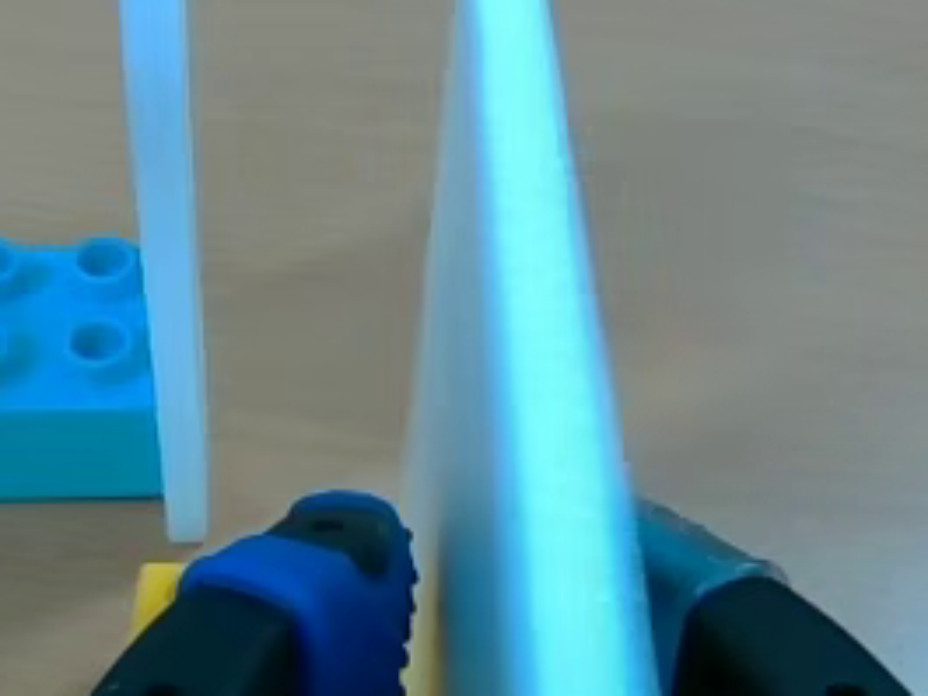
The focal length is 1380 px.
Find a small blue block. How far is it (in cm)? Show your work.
Position in the image: (36, 393)
Edge pixels: (32, 245), (40, 496)
Span in the image = √((40 − 32)² + (496 − 245)²) = 251 px
Real span ≈ 3.3 cm
Distance from the camera = focal length × real span ÷ span in the image = 1380 × 3.3 ÷ 251 = 18.1 cm
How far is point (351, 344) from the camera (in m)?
0.213
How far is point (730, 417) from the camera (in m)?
0.210
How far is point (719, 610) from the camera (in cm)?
9.9
